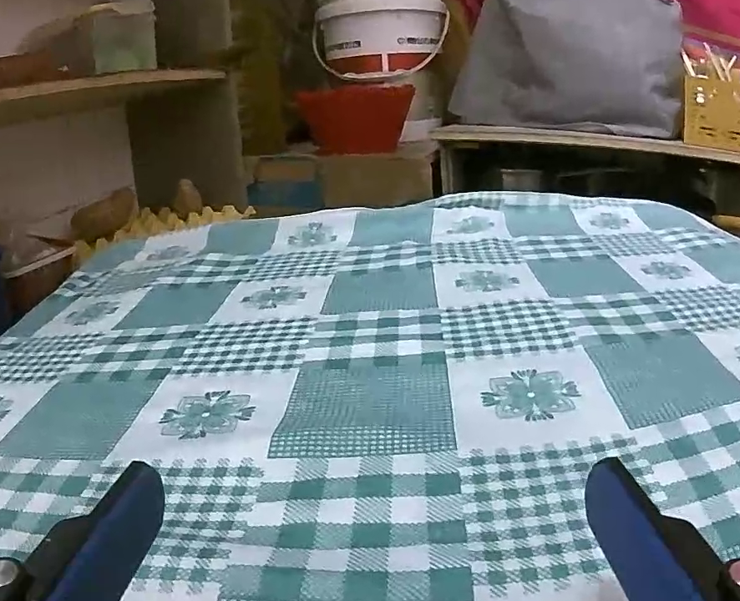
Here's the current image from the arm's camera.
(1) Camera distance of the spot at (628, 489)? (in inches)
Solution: 3.6 inches
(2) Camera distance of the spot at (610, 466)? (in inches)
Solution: 4.0 inches
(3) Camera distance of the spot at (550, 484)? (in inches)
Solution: 7.1 inches
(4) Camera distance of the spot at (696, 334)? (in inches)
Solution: 10.9 inches
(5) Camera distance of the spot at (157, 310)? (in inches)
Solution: 15.0 inches
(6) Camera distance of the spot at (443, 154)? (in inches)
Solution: 36.4 inches
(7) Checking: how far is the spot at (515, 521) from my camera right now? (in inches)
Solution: 6.6 inches
